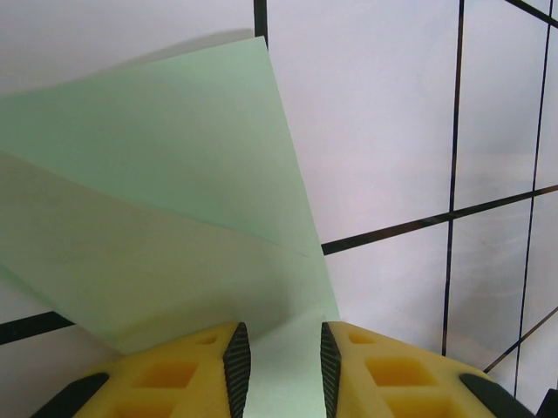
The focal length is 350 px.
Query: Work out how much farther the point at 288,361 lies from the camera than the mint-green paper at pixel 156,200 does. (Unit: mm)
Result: 29 mm
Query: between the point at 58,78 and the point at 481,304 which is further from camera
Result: the point at 481,304
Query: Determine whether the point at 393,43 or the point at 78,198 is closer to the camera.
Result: the point at 78,198
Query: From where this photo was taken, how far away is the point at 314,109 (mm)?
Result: 101 mm
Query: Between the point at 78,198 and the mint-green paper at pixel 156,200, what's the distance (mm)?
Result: 15 mm
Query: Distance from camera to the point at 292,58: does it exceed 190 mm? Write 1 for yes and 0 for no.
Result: 0
